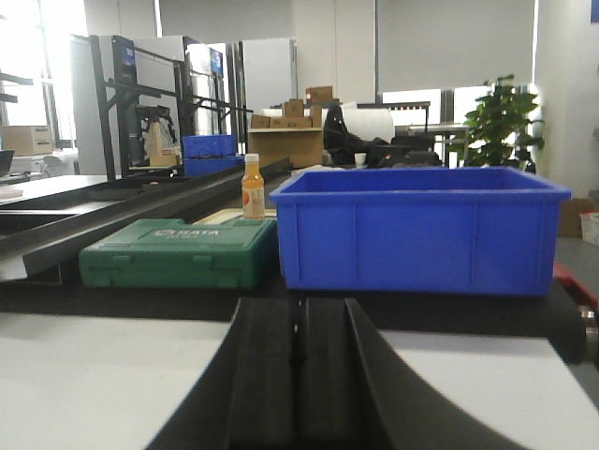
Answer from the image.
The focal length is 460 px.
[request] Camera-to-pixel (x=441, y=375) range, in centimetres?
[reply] 61.3 cm
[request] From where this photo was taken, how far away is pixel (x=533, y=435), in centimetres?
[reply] 49.2 cm
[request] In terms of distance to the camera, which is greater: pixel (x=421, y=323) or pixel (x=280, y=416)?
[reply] pixel (x=421, y=323)
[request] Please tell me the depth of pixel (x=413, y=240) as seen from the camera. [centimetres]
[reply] 76.6 cm
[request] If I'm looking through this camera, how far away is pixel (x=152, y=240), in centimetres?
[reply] 91.7 cm
